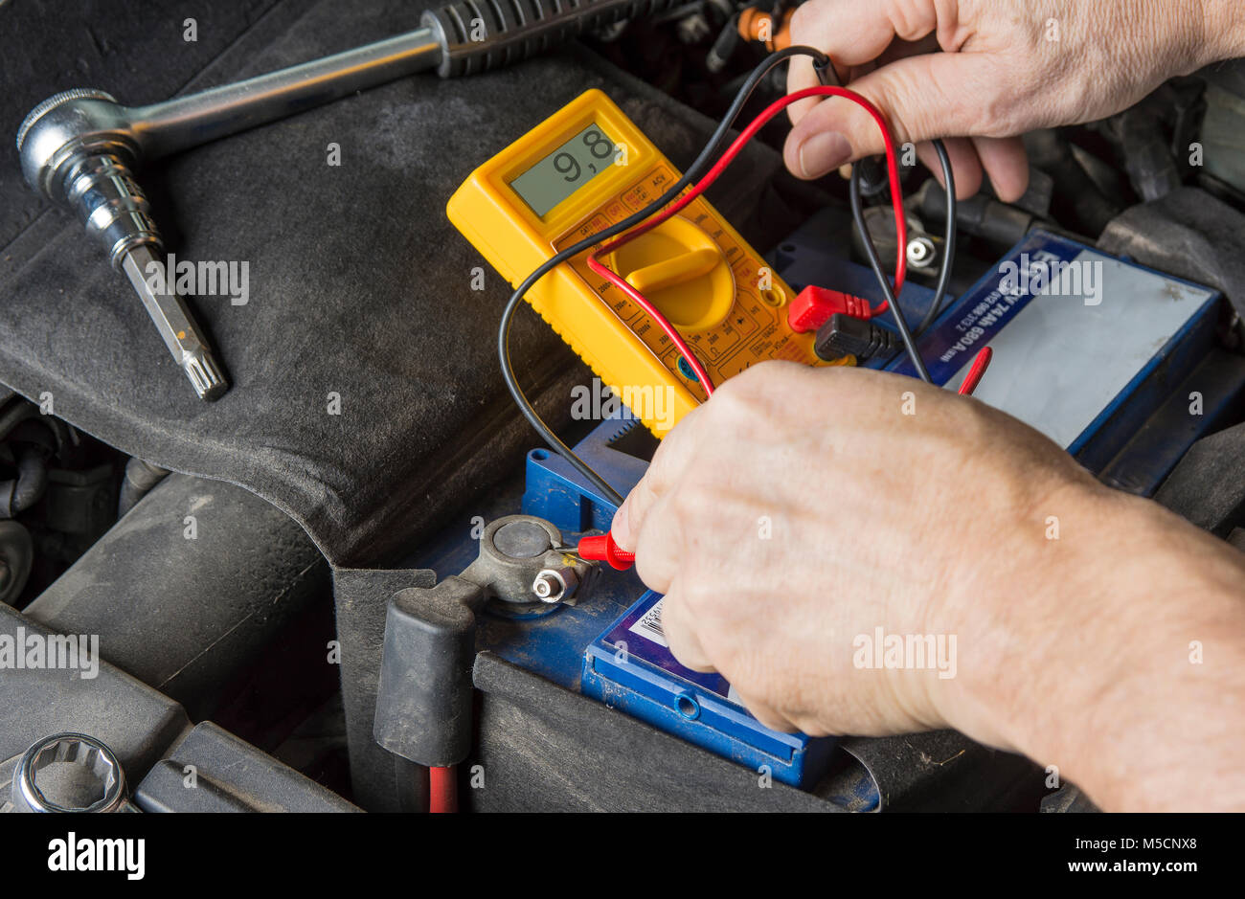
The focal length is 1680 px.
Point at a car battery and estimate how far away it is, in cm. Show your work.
Position in the image: (1072, 343)
Opposite edges: (880, 320), (1211, 343)
Apparent span = √((1211 - 880)² + (343 - 320)²) = 332 px
True span ≈ 11.6 cm
Distance = focal length · true span / apparent span = 1680 · 11.6 / 332 = 58.7 cm
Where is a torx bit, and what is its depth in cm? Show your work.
Position in the image: (173, 320)
Opposite edges: (132, 248), (216, 396)
Apparent span = √((216 - 132)² + (396 - 248)²) = 170 px
True span ≈ 5.5 cm
Distance = focal length · true span / apparent span = 1680 · 5.5 / 170 = 54.4 cm
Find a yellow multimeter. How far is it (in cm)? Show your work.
Position in the image: (660, 261)
Opposite edges: (503, 149), (825, 363)
Apparent span = √((825 - 503)² + (363 - 149)²) = 387 px
True span ≈ 12.9 cm
Distance = focal length · true span / apparent span = 1680 · 12.9 / 387 = 56.0 cm
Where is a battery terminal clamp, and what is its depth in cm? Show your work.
Position in the image: (449, 635)
Opposite edges: (380, 742), (549, 523)
Apparent span = √((549 - 380)² + (742 - 523)²) = 277 px
True span ≈ 8.3 cm
Distance = focal length · true span / apparent span = 1680 · 8.3 / 277 = 50.3 cm
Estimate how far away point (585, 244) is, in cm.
54.3
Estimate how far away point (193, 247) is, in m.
0.568
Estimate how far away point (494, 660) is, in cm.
49.6
